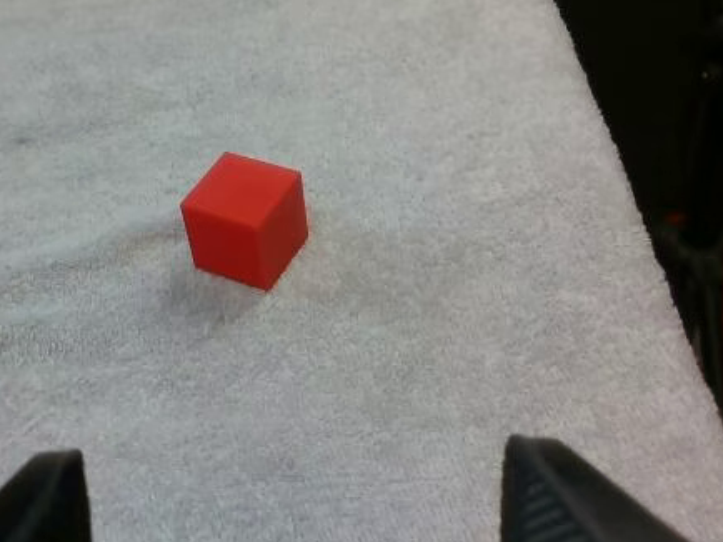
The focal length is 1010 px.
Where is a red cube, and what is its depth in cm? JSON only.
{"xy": [245, 219], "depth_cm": 41.9}
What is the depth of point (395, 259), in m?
0.445
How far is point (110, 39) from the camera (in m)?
0.596
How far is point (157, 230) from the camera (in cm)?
47.9
